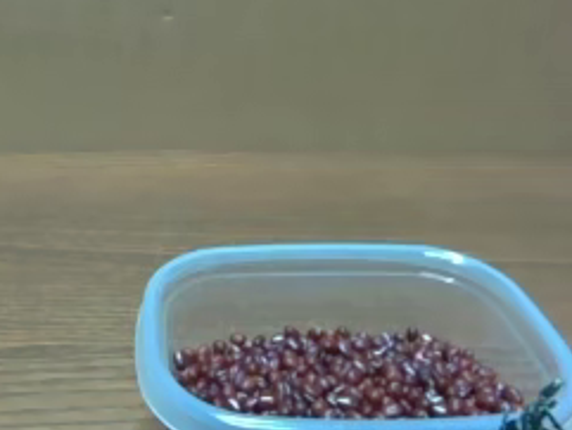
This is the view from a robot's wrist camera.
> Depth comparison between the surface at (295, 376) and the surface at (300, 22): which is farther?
The surface at (300, 22).
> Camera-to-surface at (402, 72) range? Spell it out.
Sixty-three centimetres.
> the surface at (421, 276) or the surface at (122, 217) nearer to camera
The surface at (421, 276).
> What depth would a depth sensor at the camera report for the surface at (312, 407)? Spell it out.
Thirty-one centimetres.
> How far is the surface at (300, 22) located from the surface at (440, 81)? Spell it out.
Twelve centimetres.
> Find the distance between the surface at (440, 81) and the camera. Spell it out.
Sixty-four centimetres.
